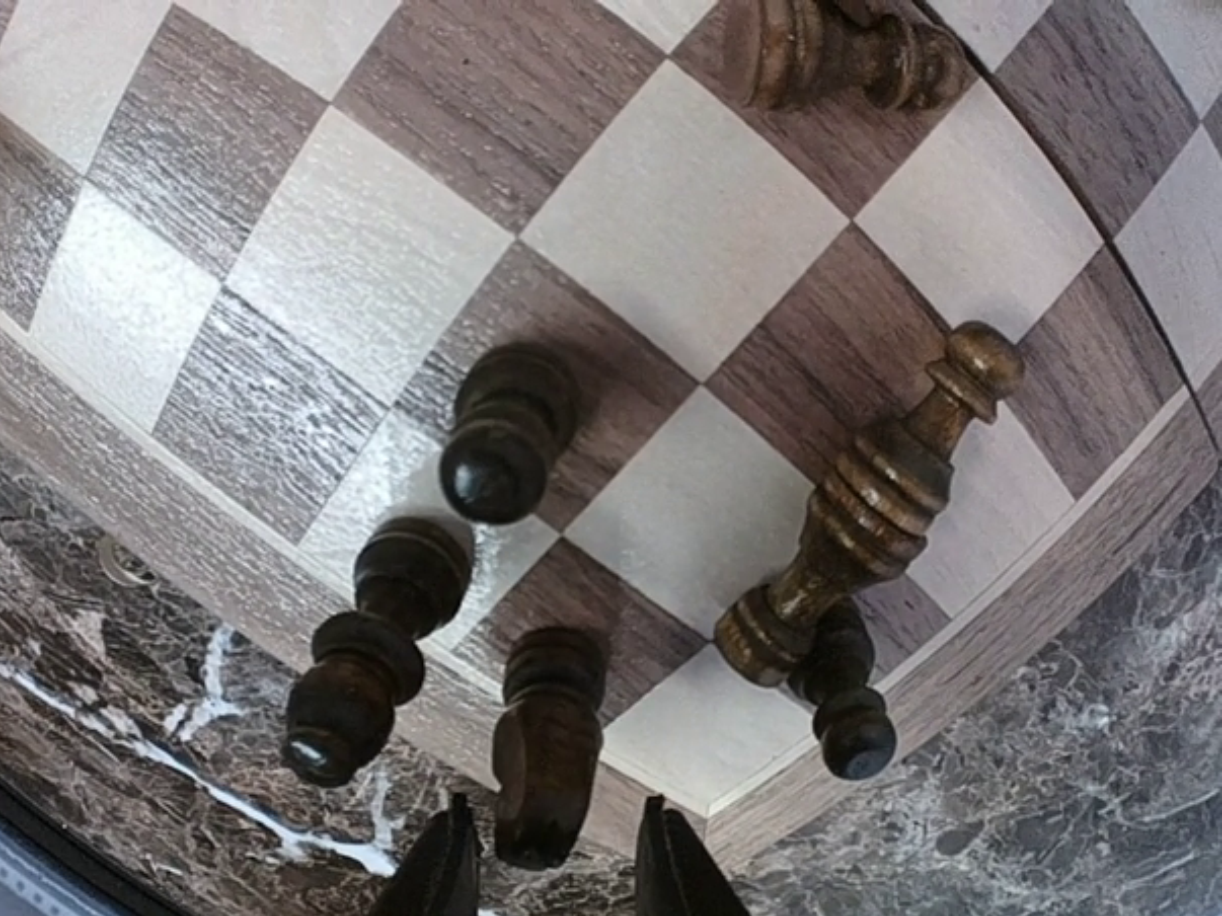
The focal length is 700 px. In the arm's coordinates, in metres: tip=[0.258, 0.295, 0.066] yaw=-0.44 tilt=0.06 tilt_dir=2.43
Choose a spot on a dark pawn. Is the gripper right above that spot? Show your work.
Dark pawn: at (513, 440)
Spot straight below the gripper: (565, 720)
Error right in the image ≈ -0.004 m
Error up in the image ≈ 0.062 m
Image right, in the arm's axes = (cos(yaw), sin(yaw)) = (cos(-0.44), sin(-0.44)) = (0.905, -0.426)
Image up, in the arm's axes = (-sin(yaw), cos(yaw)) = (0.426, 0.905)
Move = error right × image right + error up × image up = -0.004 × (0.905, -0.426) + 0.062 × (0.426, 0.905) = (0.023, 0.058) m
New position = tip + move = (0.258, 0.295) + (0.023, 0.058) = (0.281, 0.353) m
Distance to move = √(0.023² + 0.058²) = 0.062 m
Lined up (within 0.02 m)? 0.062 ≥ 0.02, so no
